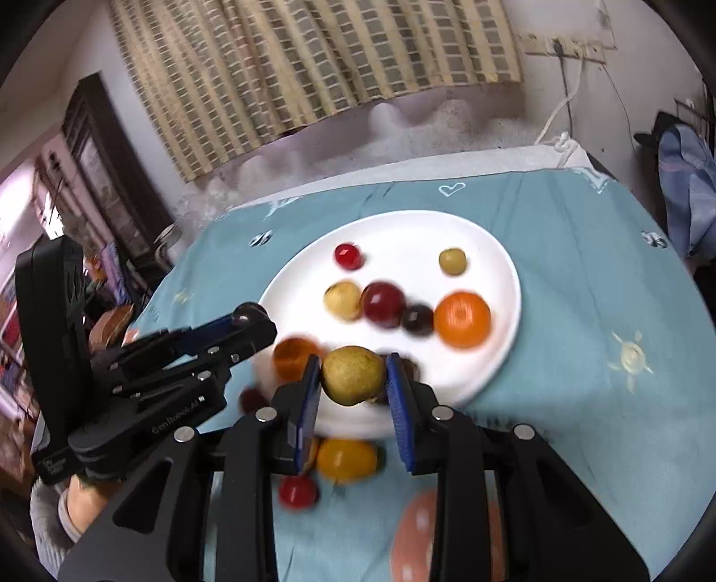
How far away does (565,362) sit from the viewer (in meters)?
0.156

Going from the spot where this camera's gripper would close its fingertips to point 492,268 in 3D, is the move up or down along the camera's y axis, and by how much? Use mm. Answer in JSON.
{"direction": "up", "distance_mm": 59}

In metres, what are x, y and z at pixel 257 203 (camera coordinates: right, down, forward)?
(-0.244, -0.227, 0.641)

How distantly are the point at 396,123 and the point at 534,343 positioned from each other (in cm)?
91.0

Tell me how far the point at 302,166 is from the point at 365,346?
1.009 meters

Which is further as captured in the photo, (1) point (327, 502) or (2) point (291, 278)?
(2) point (291, 278)

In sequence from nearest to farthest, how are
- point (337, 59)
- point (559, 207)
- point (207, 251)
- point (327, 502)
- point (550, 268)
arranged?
point (327, 502) < point (550, 268) < point (559, 207) < point (207, 251) < point (337, 59)

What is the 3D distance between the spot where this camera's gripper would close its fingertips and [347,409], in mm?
90

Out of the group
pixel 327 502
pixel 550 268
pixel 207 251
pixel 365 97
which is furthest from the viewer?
pixel 365 97

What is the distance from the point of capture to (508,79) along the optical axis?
507 millimetres

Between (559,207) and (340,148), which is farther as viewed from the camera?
(340,148)

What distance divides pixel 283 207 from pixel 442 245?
0.373 meters

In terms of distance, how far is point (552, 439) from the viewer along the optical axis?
0.128 metres

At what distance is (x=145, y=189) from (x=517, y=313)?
176.4cm

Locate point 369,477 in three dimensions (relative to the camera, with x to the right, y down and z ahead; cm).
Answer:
(1.0, 13.1, 16.4)

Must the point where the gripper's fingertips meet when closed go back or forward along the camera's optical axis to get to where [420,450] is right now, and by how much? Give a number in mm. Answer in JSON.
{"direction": "back", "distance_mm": 66}

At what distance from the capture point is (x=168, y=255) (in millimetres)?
913

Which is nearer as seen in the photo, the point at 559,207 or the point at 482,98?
the point at 559,207

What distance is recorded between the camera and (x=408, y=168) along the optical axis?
0.472 m

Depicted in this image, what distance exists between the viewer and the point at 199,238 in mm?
607

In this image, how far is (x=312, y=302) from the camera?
30.8 cm

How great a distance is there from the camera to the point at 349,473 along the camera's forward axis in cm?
15.3

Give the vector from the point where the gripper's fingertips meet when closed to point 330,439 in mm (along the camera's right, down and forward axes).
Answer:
(-18, 63, 39)

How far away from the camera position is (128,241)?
4.453 feet

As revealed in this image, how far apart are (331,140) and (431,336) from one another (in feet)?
3.122

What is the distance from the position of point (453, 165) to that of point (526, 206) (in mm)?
192

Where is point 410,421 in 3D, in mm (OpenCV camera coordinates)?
(16, 36, 71)
